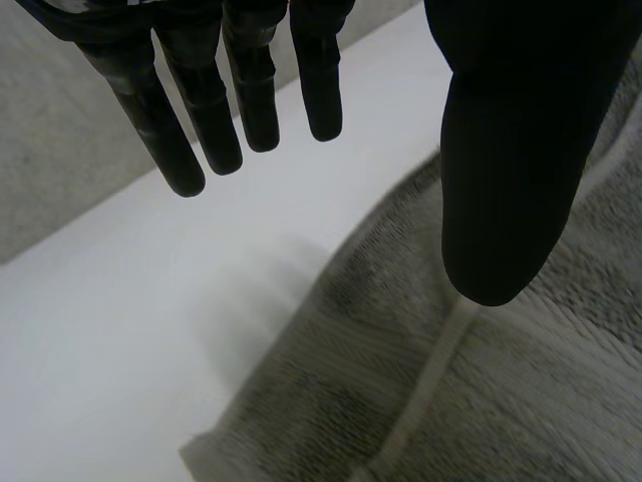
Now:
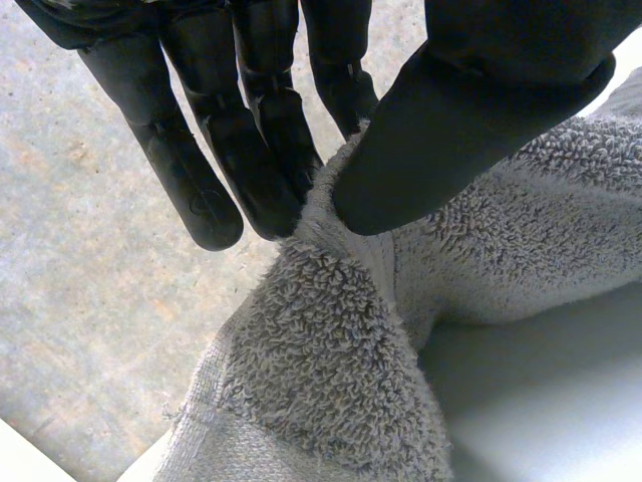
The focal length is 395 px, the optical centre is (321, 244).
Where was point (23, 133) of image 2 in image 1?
out of view
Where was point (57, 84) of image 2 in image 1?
out of view
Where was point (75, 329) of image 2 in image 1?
out of view
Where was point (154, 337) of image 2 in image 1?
out of view
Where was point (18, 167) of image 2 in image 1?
out of view
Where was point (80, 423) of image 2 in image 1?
out of view
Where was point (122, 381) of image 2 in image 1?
out of view
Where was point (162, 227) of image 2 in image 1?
out of view
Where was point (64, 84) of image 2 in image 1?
out of view
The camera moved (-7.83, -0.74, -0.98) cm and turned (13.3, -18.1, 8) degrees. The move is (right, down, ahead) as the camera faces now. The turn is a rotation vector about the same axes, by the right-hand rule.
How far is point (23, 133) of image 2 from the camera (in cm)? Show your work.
Match in image 1: out of view, so can't triangulate
Depth ≈ 55.2 cm
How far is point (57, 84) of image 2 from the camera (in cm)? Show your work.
Match in image 1: out of view, so can't triangulate
Depth ≈ 56.3 cm
